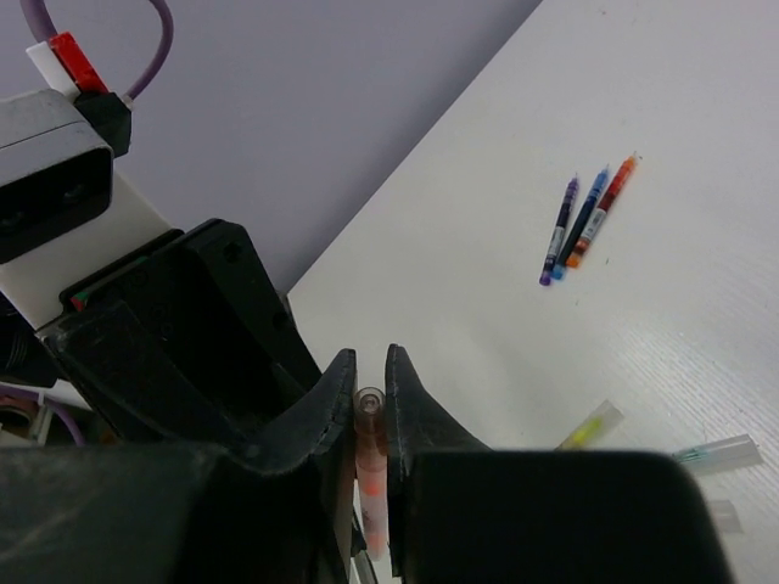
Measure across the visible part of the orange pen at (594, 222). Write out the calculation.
Physical span ≈ 12.3 cm
Opposite edges: (569, 266), (635, 153)
Apparent span = √((635 - 569)² + (266 - 153)²) = 131 px
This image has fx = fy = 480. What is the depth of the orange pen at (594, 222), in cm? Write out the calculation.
Distance = focal length · physical span / apparent span = 480 · 12.3 / 131 = 45.1 cm
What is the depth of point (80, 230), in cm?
16.2
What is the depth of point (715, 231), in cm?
35.5
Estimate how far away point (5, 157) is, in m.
0.128
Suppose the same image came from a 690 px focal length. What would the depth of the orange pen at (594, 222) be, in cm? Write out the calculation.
Distance = focal length · physical span / apparent span = 690 · 12.3 / 131 = 64.8 cm
